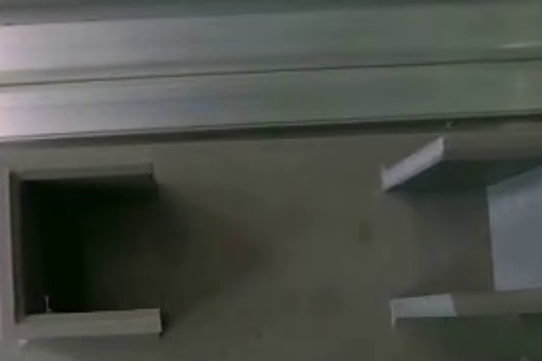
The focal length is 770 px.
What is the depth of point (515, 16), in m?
0.21
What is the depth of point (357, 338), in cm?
19.7
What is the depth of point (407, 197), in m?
0.20
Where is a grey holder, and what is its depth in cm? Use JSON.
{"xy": [533, 180], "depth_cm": 17.7}
